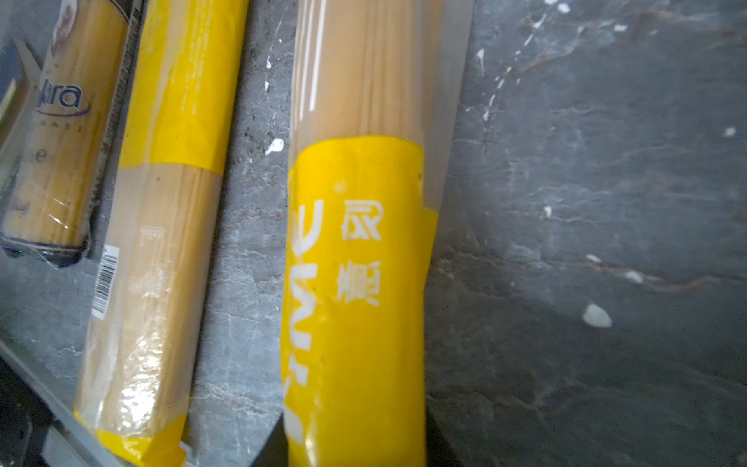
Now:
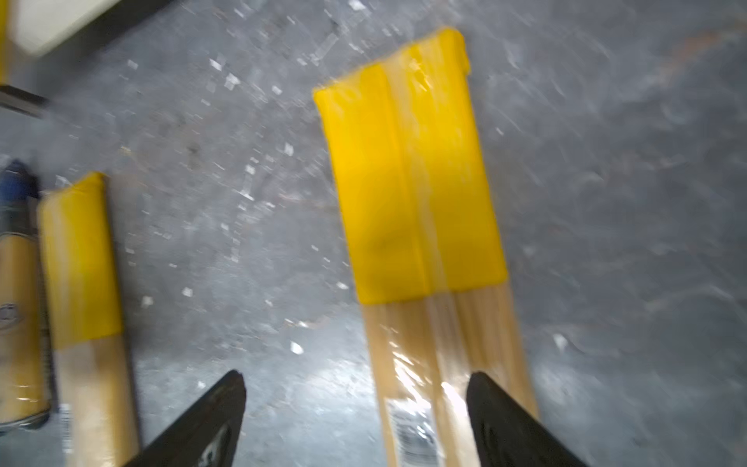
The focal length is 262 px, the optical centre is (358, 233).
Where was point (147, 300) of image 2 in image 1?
[276, 144]
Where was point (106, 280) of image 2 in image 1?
[226, 91]
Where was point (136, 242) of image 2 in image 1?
[282, 51]
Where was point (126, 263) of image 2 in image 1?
[256, 82]
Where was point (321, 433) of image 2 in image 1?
out of view
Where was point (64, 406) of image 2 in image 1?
[111, 250]
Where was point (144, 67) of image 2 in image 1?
out of view
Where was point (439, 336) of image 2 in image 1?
out of view
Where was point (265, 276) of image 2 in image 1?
[551, 159]
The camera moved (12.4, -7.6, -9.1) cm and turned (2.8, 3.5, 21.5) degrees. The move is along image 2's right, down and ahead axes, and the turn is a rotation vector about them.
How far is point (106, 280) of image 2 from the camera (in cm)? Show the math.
In image 1: (226, 91)
Lens distortion: small, but non-square pixels can throw off triangulation
Estimated depth ≈ 24.1 cm
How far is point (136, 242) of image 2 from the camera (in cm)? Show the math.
In image 1: (282, 51)
Lens distortion: small, but non-square pixels can throw off triangulation
Estimated depth ≈ 24.7 cm
